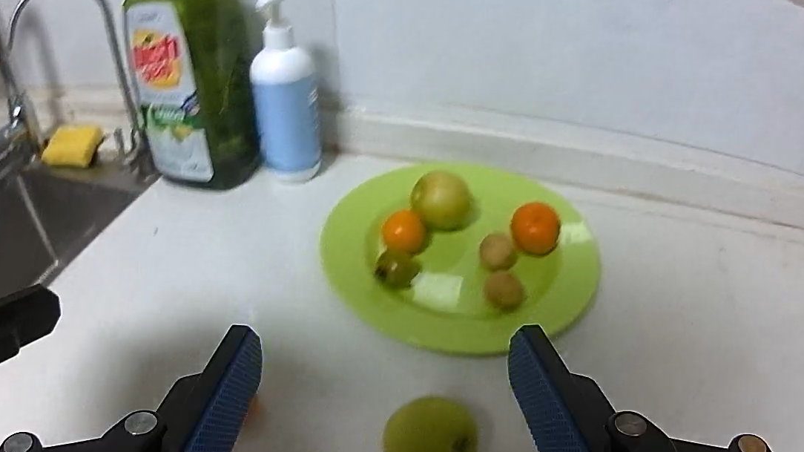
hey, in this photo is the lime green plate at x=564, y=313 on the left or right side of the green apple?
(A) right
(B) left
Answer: A
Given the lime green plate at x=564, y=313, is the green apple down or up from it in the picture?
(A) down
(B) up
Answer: B
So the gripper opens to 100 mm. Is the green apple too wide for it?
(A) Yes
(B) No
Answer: B
